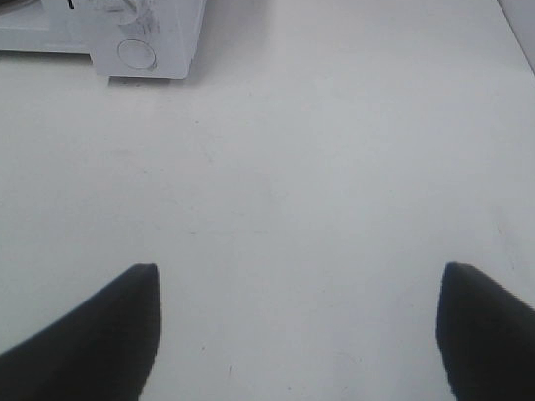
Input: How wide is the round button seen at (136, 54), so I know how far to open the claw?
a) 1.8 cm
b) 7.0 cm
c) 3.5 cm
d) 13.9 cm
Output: c) 3.5 cm
